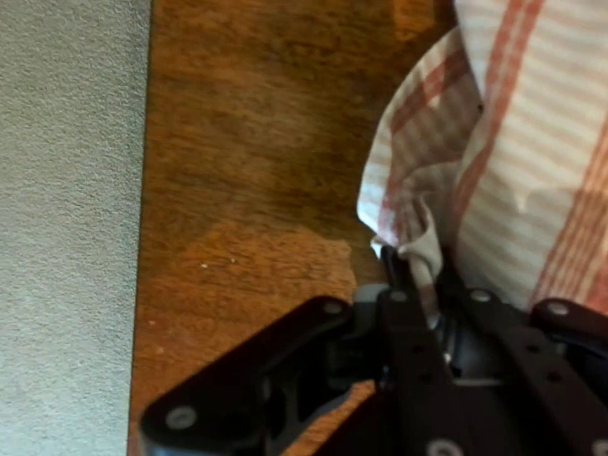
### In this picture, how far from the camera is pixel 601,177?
Looks like 5.4 in.

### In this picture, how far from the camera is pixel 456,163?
Looks like 6.3 in.

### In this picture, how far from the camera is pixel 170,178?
Looks like 7.1 in.

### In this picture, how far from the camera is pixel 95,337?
Looks like 42.8 in.

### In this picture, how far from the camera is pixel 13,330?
Looks like 43.1 in.

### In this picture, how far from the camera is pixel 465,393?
Looks like 3.6 in.

